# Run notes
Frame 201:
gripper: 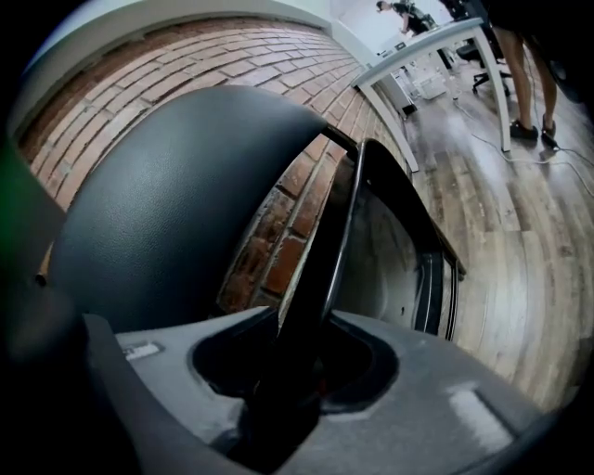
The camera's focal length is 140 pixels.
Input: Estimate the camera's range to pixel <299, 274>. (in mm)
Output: 272 mm
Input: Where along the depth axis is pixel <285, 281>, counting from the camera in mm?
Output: 253 mm
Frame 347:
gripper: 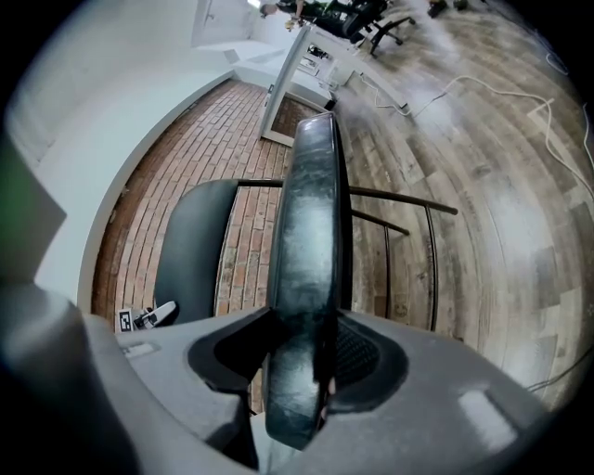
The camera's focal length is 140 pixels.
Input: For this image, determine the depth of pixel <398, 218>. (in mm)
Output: 627 mm
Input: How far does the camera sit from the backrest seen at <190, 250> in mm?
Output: 284 mm
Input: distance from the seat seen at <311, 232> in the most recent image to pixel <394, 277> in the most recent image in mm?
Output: 694 mm
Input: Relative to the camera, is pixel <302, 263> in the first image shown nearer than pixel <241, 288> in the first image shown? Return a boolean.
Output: false
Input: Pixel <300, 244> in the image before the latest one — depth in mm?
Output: 276 mm
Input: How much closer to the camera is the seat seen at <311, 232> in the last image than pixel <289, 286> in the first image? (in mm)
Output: 154 mm
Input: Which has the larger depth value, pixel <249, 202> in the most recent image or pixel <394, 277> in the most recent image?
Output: pixel <249, 202> in the most recent image
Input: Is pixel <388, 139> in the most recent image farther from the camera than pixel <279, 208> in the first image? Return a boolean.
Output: true
